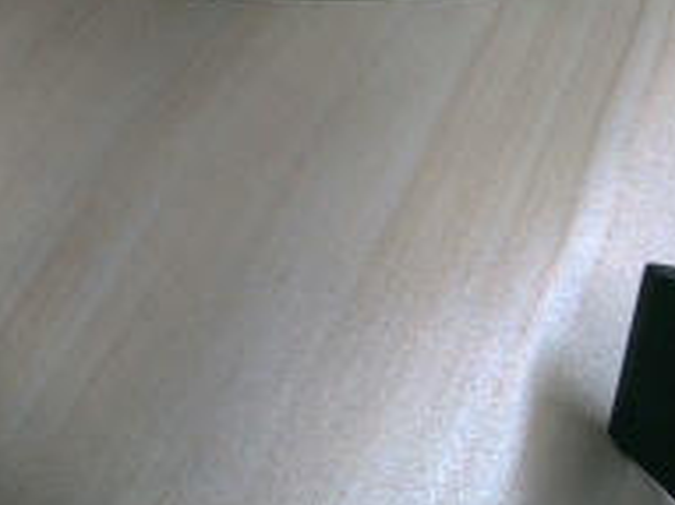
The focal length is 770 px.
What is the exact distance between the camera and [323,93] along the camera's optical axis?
122 millimetres

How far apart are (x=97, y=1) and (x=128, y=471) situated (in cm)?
7.7

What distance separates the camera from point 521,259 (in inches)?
4.55

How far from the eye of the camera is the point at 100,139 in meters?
0.111

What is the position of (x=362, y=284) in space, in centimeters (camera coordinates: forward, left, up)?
(10.9, -0.3, -0.4)

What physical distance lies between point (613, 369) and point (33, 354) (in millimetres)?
76

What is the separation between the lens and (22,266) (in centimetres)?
10.0

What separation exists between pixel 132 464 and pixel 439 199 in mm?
58

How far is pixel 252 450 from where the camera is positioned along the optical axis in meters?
0.096

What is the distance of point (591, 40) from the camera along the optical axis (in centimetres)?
13.6

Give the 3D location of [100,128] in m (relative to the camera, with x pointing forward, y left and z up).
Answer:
(0.112, 0.036, 0.019)

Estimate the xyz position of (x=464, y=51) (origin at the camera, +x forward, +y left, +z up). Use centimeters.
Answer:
(13.1, -2.0, 3.3)

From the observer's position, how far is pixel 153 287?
0.337 ft

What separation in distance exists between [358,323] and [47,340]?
0.042 m

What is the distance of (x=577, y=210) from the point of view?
12.1cm

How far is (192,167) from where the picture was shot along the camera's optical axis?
0.367ft

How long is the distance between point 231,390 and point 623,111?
0.077 metres
